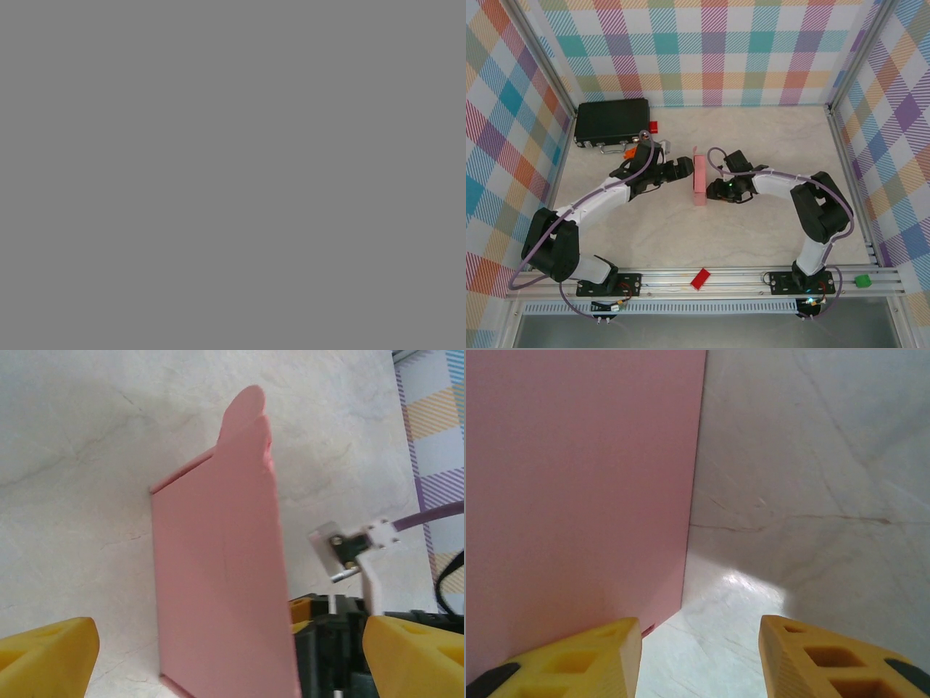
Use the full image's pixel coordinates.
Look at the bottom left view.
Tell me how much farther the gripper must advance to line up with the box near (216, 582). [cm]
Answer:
5.9
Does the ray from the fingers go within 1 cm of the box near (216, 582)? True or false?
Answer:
false
